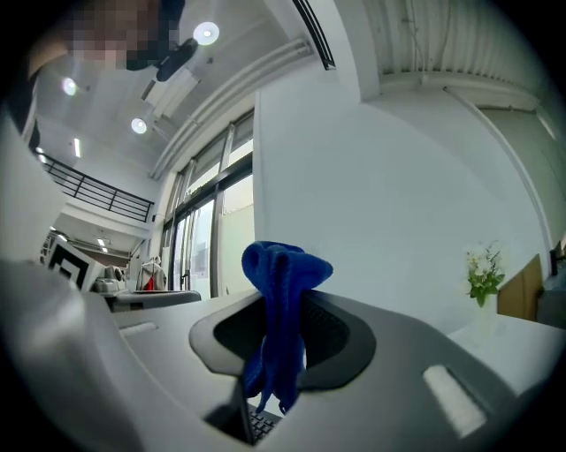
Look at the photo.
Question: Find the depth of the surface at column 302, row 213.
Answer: Approximately 0.834 m.

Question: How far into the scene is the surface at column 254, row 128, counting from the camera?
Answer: Its depth is about 1.485 m.

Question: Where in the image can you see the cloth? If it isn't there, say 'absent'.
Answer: column 284, row 295

